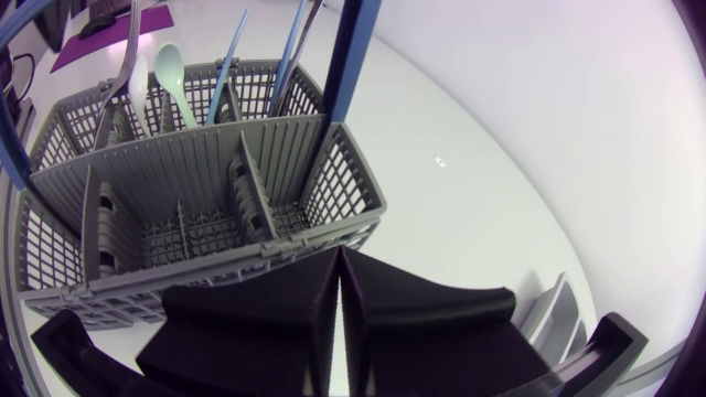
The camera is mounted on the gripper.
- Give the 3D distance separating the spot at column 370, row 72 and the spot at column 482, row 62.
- Somewhere around 283 mm.
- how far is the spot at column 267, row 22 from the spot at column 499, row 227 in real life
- 663 mm
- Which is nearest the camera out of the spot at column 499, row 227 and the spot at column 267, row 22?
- It looks like the spot at column 499, row 227 is nearer.
